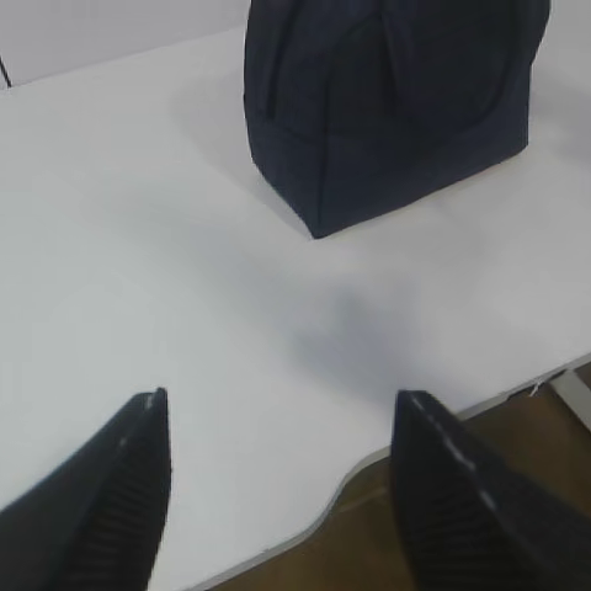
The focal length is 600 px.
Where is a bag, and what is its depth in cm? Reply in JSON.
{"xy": [382, 101], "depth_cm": 43.4}
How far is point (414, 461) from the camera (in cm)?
10.2
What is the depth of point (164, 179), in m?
0.566
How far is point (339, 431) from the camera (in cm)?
39.6
